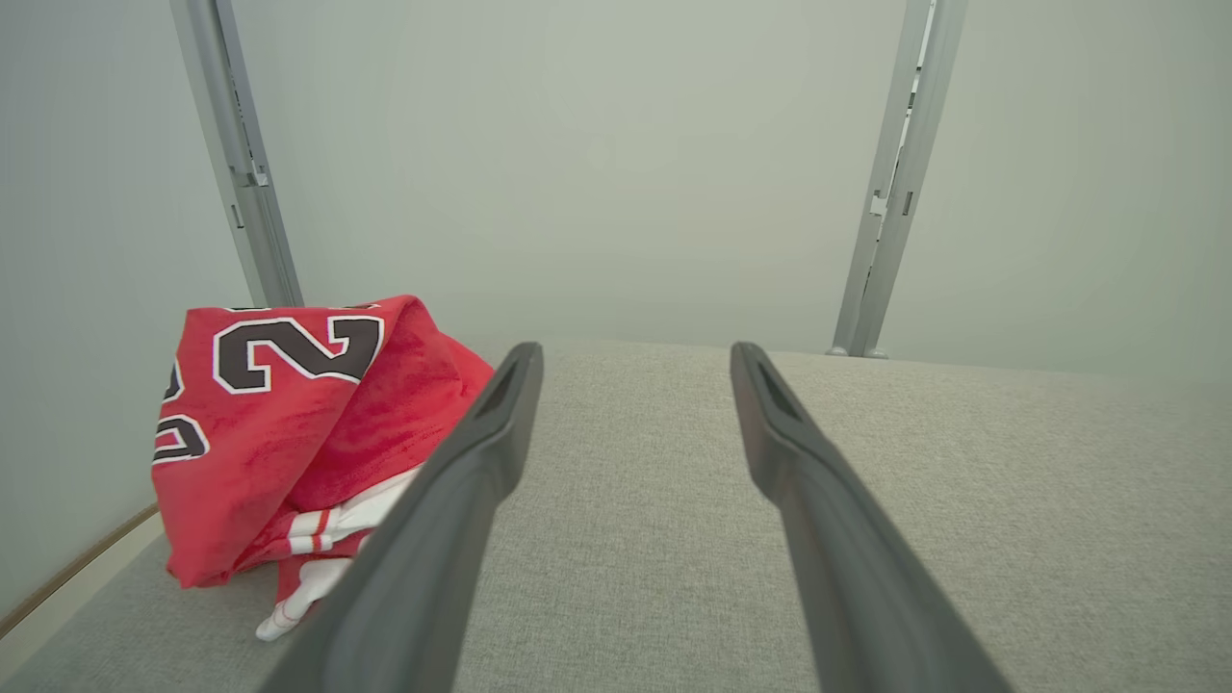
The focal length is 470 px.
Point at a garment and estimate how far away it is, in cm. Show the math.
Position in the image: (319, 396)
Edge pixels: (168, 569), (370, 304)
Apparent size = √((370 − 168)² + (569 − 304)²) = 333 px
Physical size ≈ 14.8 cm
Distance from the camera = focal length × physical size / apparent size = 470 × 14.8 / 333 = 20.9 cm
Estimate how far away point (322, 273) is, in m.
0.83
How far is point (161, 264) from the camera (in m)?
0.56
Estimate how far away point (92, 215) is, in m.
0.47
